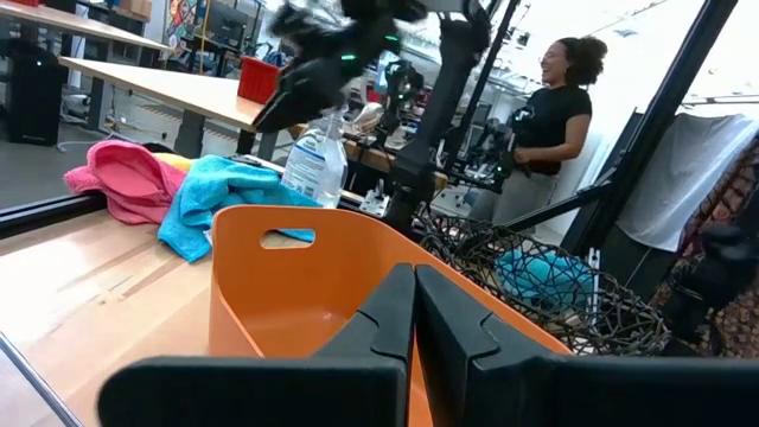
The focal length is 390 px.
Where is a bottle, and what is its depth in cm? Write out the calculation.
Location: (314, 176)
Endpoints: (294, 145), (346, 163)
Apparent size = sqrt((346 - 294)**2 + (163 - 145)**2) = 55 px
Physical size ~ 9.8 cm
Depth = focal length * physical size / apparent size = 390 * 9.8 / 55 = 69.5 cm
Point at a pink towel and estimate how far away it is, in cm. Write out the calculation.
Location: (138, 182)
Endpoints: (108, 206), (143, 148)
Apparent size = sqrt((143 - 108)**2 + (206 - 148)**2) = 68 px
Physical size ~ 8.5 cm
Depth = focal length * physical size / apparent size = 390 * 8.5 / 68 = 48.8 cm
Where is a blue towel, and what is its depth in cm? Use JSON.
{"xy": [225, 183], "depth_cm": 53.5}
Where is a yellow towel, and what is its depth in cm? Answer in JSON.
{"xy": [180, 161], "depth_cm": 61.1}
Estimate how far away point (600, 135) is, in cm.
352.5
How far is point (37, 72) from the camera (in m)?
2.75
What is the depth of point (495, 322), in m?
0.07
